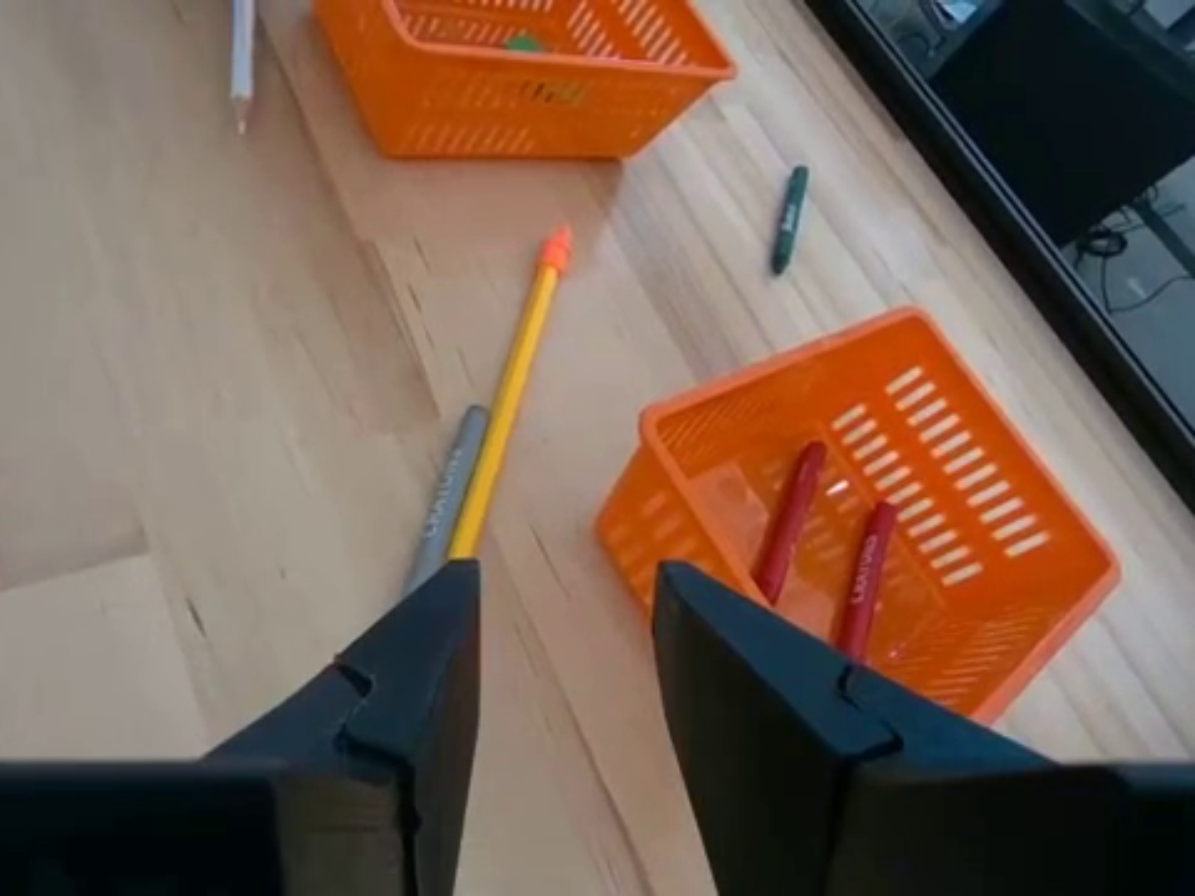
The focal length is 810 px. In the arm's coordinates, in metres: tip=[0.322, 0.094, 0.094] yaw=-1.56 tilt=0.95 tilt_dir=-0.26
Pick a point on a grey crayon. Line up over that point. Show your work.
Grey crayon: at (446, 501)
Going straight down, the gripper lands at: (382, 750)
Gap right in the image ~ 0.013 m
Gap up in the image ~ 0.070 m
Image right, in the arm's axes = (cos(yaw), sin(yaw)) = (cos(-1.56), sin(-1.56)) = (0.011, -1.000)
Image up, in the arm's axes = (-sin(yaw), cos(yaw)) = (1.000, 0.011)
Move = gap right * image right + gap up * image up = 0.013 * (0.011, -1.000) + 0.070 * (1.000, 0.011) = (0.070, -0.012) m
New position = tip + move = (0.322, 0.094) + (0.070, -0.012) = (0.392, 0.082) m
Distance to move = sqrt(0.070**2 + (-0.012)**2) = 0.071 m
Already lined up (within 0.02 m)? 0.071 >= 0.02, so no
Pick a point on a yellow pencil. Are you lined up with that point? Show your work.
Yellow pencil: at (511, 409)
Going straight down, the gripper lands at: (382, 750)
Gap right in the image ~ 0.033 m
Gap up in the image ~ 0.108 m
Image right, in the arm's axes = (cos(yaw), sin(yaw)) = (cos(-1.56), sin(-1.56)) = (0.011, -1.000)
Image up, in the arm's axes = (-sin(yaw), cos(yaw)) = (1.000, 0.011)
Move = gap right * image right + gap up * image up = 0.033 * (0.011, -1.000) + 0.108 * (1.000, 0.011) = (0.108, -0.032) m
New position = tip + move = (0.322, 0.094) + (0.108, -0.032) = (0.430, 0.062) m
Distance to move = sqrt(0.108**2 + (-0.032)**2) = 0.113 m
Lined up (within 0.02 m)? 0.113 >= 0.02, so no
